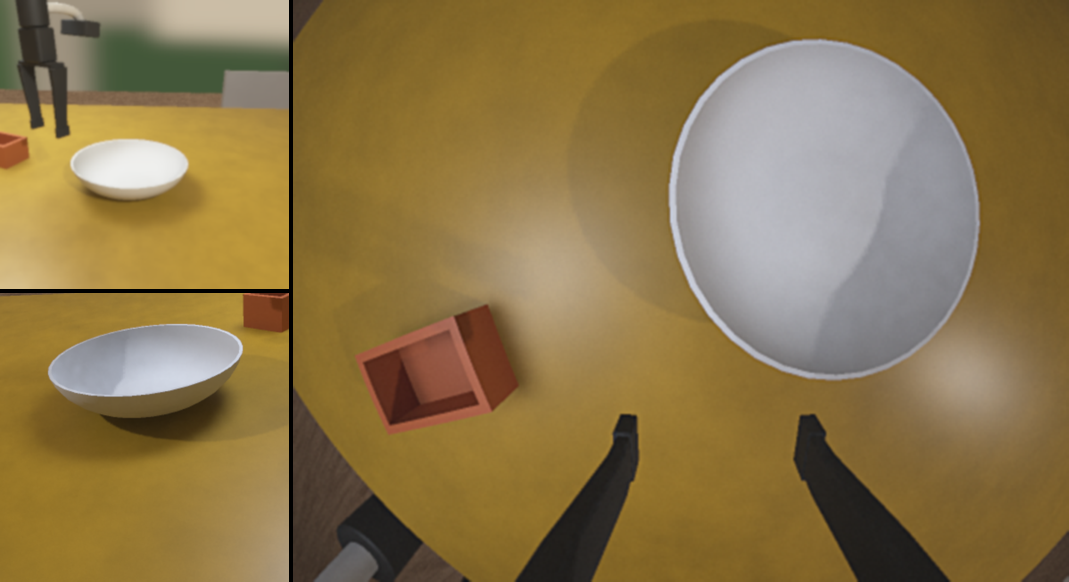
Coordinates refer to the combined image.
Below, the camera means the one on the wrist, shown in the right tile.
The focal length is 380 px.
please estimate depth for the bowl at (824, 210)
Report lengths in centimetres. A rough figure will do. 23
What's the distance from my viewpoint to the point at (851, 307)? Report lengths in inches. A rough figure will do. 9
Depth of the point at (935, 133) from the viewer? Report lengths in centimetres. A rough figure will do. 19
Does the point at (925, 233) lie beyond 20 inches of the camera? no
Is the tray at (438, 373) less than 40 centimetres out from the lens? yes
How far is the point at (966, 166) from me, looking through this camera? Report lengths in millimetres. 184
